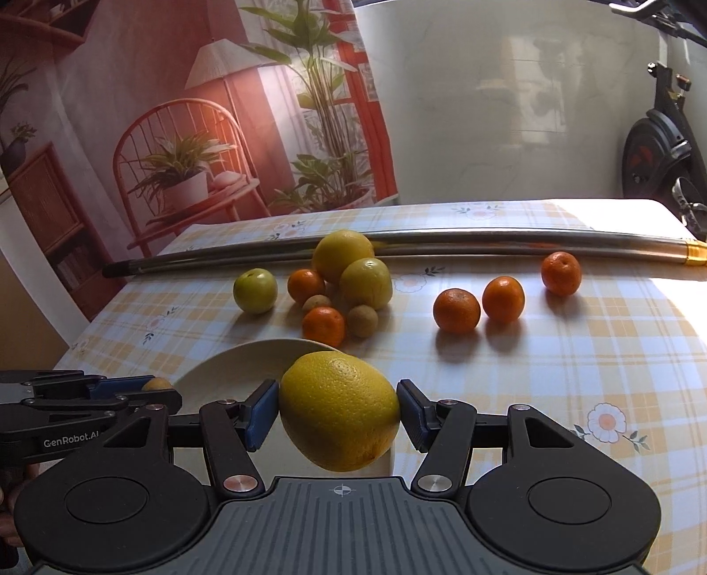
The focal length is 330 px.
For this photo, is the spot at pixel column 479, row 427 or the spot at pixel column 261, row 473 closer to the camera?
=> Of the spot at pixel column 479, row 427 and the spot at pixel column 261, row 473, the shallower in depth is the spot at pixel column 479, row 427.
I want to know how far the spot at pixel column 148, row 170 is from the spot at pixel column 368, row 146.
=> Measured point to point, the spot at pixel column 148, row 170 and the spot at pixel column 368, row 146 are 73.5 cm apart.
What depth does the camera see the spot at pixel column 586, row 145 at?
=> Along the camera's viewing axis, the spot at pixel column 586, row 145 is 96.8 cm out.
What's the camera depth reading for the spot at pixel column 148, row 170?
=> The spot at pixel column 148, row 170 sits 78.0 cm from the camera.
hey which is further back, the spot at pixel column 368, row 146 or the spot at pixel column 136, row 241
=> Between the spot at pixel column 368, row 146 and the spot at pixel column 136, row 241, the more distant from the lens is the spot at pixel column 368, row 146.
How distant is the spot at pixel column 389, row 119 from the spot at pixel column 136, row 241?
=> Measured point to point, the spot at pixel column 136, row 241 and the spot at pixel column 389, row 119 are 105.3 cm apart.
